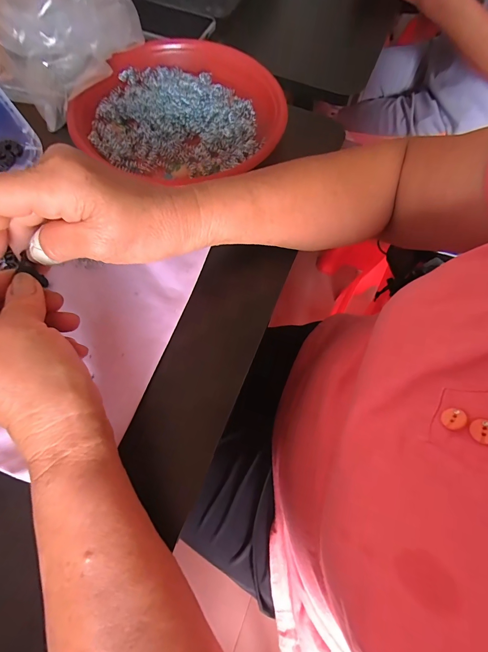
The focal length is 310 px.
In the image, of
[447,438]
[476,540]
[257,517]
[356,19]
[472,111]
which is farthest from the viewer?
[356,19]

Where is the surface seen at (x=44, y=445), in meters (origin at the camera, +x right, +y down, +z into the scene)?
(-0.107, 0.064, 0.166)

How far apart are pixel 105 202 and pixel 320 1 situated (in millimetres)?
756

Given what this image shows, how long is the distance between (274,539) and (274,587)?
0.147 ft

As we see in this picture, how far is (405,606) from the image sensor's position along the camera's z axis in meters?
0.143

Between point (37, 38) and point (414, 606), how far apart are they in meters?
0.509

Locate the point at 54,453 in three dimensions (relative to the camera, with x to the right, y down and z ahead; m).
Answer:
(-0.101, 0.068, 0.166)

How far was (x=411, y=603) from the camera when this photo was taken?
14.2 cm

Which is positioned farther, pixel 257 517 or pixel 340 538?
pixel 257 517

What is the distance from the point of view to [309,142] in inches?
17.33

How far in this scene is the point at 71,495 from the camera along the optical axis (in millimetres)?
162

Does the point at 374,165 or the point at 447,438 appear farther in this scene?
the point at 374,165

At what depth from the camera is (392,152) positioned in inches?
10.87

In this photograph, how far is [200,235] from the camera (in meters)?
0.221

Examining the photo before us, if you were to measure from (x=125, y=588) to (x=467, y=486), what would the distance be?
0.179 meters

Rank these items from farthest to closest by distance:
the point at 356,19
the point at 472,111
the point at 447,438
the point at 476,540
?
the point at 356,19, the point at 472,111, the point at 447,438, the point at 476,540

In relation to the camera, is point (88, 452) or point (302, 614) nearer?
point (88, 452)

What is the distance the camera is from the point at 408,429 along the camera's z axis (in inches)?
7.15

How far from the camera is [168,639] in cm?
15.9

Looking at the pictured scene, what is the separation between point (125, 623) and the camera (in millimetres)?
154

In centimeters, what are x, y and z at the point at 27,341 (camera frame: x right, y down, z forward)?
(-11.8, 0.8, 16.9)

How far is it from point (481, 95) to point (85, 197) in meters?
0.752

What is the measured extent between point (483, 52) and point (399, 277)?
1.270ft
